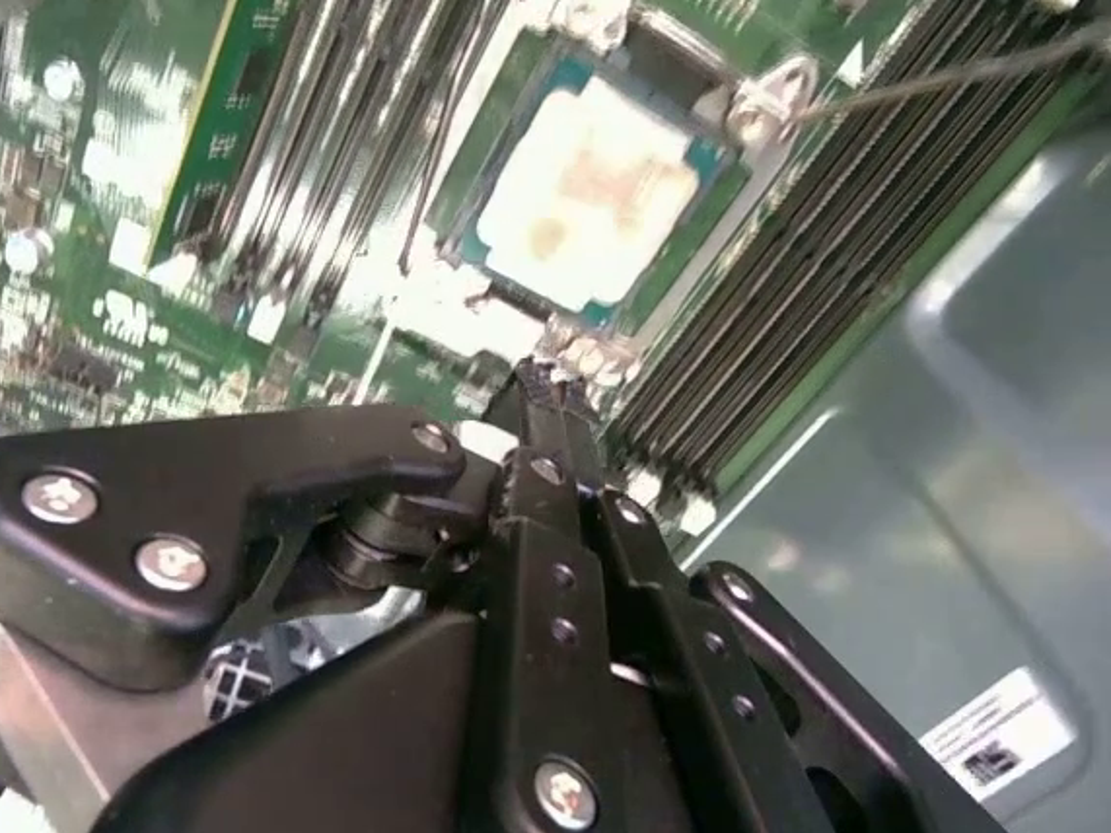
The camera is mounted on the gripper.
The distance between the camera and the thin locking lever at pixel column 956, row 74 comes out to 17.4 centimeters.
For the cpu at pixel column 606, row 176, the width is 4.3 centimeters.
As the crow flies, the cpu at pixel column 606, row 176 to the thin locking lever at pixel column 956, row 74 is 8.2 centimeters.
